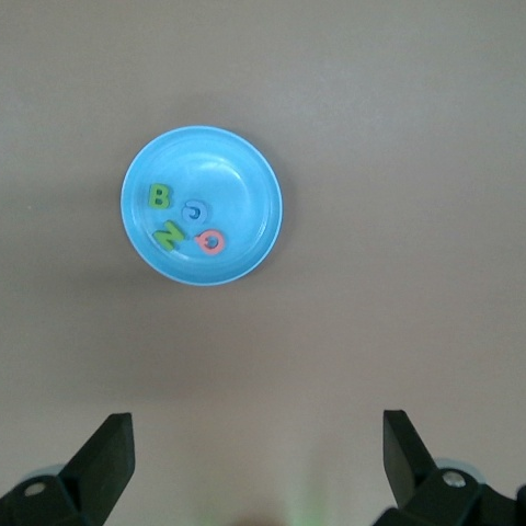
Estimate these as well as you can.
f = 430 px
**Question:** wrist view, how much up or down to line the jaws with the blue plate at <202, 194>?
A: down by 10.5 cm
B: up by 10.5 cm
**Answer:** B

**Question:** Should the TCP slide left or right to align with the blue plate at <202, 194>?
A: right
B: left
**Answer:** B

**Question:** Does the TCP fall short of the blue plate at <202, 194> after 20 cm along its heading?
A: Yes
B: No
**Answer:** A

